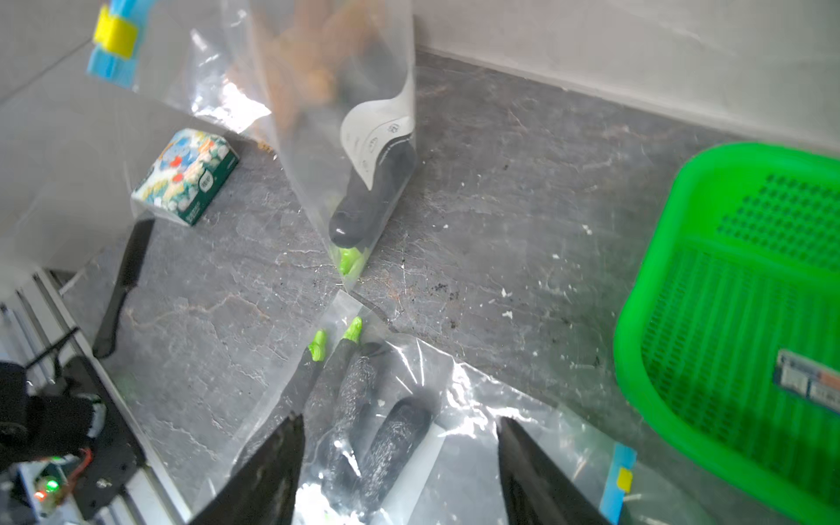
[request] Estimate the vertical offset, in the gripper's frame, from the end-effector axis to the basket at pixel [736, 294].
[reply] You'd move 7.0 centimetres down.
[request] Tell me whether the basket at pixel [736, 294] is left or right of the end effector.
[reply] Right, judging by the image.
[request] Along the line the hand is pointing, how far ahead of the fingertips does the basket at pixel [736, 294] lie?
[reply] Approx. 19.1 centimetres.
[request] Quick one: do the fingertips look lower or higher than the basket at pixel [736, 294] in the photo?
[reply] The fingertips are lower in the photo.
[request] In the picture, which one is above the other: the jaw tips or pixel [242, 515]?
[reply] In the picture, the jaw tips are above pixel [242, 515].
